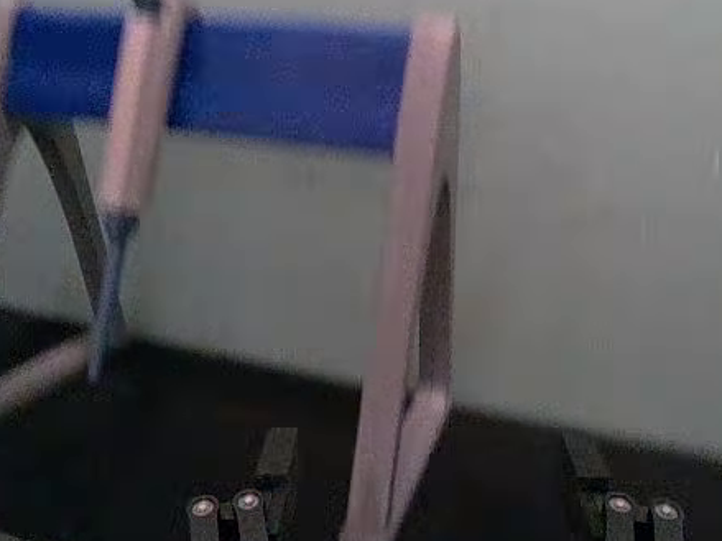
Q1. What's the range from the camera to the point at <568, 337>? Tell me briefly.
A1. The range from the camera to the point at <568, 337> is 45.7 cm.

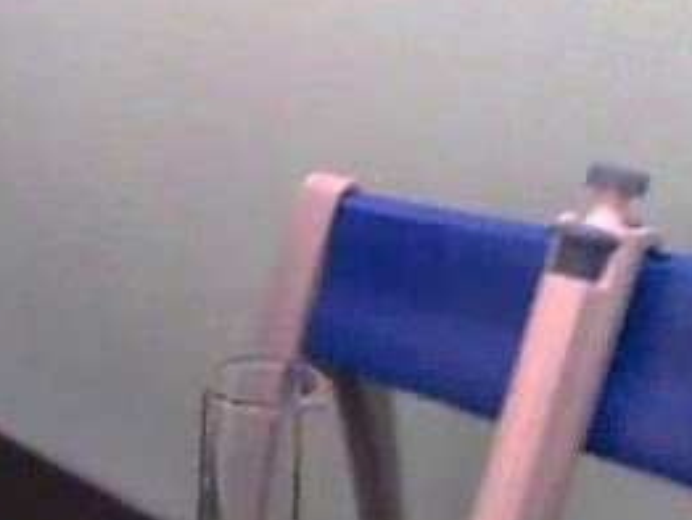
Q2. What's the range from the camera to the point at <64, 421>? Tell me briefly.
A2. The range from the camera to the point at <64, 421> is 75.8 cm.

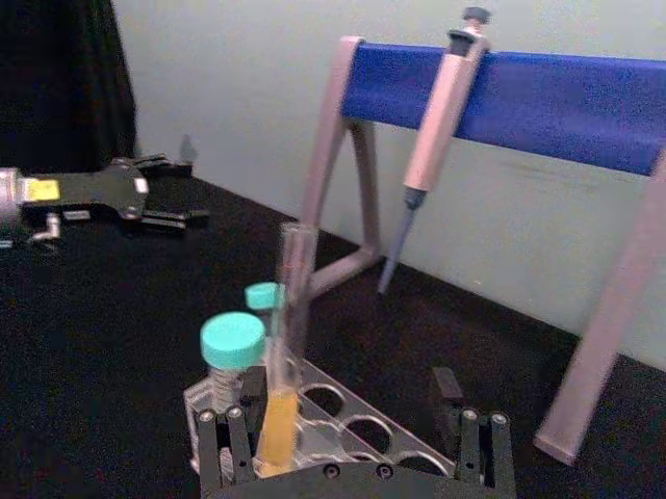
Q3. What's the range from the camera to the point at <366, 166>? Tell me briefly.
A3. The range from the camera to the point at <366, 166> is 47.1 cm.

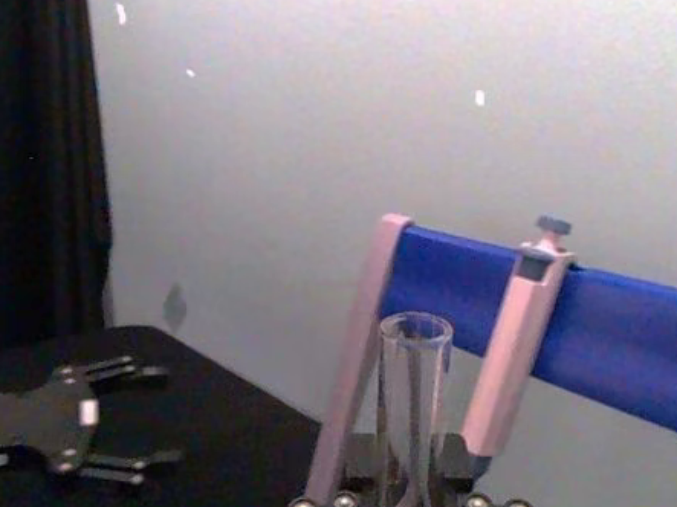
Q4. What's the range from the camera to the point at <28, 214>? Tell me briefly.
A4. The range from the camera to the point at <28, 214> is 98.1 cm.

